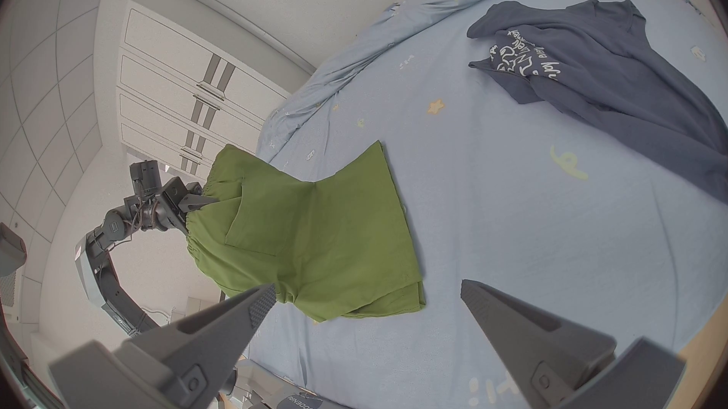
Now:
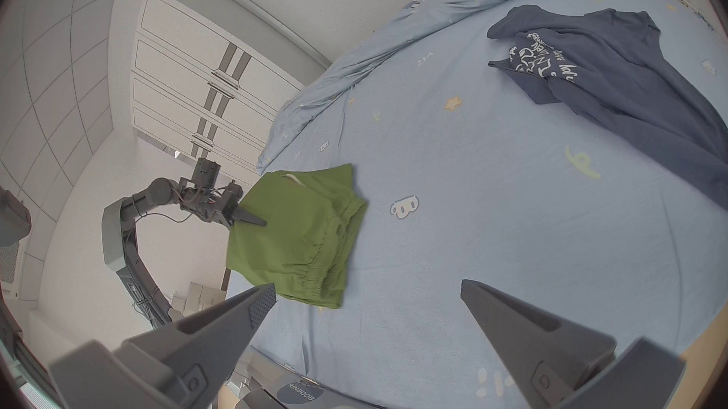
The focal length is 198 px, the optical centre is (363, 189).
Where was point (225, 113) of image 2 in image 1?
[212, 125]
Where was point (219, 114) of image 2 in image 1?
[206, 126]
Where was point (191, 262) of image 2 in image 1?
[187, 276]
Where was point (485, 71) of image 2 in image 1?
[466, 73]
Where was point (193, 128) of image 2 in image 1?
[181, 141]
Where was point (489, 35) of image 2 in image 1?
[470, 34]
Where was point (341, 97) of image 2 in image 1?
[326, 104]
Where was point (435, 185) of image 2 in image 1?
[419, 193]
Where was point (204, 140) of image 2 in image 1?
[193, 153]
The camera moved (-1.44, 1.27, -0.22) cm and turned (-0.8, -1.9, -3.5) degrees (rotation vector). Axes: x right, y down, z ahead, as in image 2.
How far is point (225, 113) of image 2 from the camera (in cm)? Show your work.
In image 1: (212, 125)
Lens distortion: too large to triangulate
Estimated depth ≈ 141.8 cm
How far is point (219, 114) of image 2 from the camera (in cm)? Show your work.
In image 1: (206, 126)
Lens distortion: too large to triangulate
Estimated depth ≈ 141.8 cm
